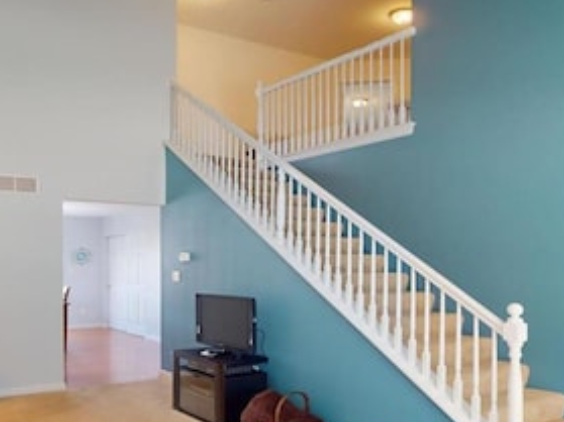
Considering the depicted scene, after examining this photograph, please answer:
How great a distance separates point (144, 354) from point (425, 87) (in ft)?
16.3

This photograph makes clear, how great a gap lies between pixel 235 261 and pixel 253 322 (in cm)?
78

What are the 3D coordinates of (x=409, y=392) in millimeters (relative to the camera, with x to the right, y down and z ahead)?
(779, 1154, 3721)

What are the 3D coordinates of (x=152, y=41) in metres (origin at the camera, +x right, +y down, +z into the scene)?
(-1.43, -1.84, 6.29)

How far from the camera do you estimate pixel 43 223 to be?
17.5 feet

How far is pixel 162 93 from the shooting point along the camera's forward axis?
632cm

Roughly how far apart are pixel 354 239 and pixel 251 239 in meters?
1.02

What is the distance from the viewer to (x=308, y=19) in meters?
8.07

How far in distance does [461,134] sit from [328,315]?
6.36 ft

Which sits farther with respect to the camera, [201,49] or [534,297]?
[201,49]

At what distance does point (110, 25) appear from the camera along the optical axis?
5.97 metres

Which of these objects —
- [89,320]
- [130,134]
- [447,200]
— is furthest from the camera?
[89,320]

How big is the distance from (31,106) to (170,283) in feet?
7.50

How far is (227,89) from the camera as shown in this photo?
857 cm

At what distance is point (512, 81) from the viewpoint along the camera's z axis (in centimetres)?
481

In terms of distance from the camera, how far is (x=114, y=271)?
34.1 ft

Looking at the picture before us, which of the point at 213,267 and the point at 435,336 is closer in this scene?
the point at 435,336

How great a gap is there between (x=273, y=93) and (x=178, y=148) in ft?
5.08

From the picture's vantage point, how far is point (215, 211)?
5.46 meters

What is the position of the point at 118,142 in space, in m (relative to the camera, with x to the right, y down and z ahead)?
(-1.73, -0.72, 5.92)

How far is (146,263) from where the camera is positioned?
30.9ft

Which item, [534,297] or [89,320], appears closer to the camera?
[534,297]

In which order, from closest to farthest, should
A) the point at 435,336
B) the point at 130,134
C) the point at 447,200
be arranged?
the point at 435,336 → the point at 447,200 → the point at 130,134
